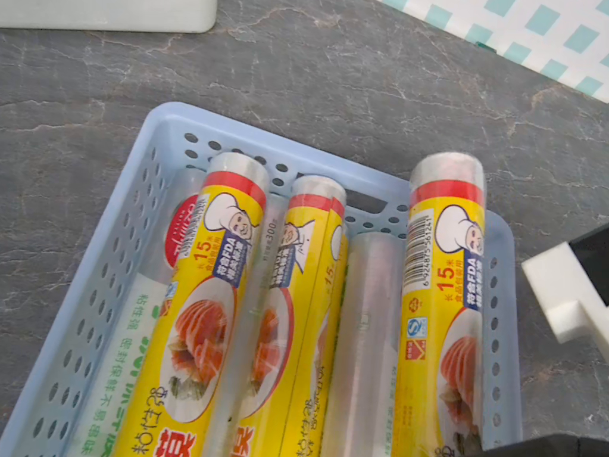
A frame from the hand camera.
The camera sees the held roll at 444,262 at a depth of 19.1 cm.
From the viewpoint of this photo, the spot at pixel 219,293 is 21.7 cm away.
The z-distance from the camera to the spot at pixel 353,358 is 25.7 cm.
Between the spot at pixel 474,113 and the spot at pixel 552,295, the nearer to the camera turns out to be the spot at pixel 552,295.
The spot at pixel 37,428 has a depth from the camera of 18.5 cm.
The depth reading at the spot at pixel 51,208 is 29.8 cm.
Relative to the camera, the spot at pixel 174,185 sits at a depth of 27.9 cm.
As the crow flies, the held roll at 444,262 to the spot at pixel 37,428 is 20.1 cm.
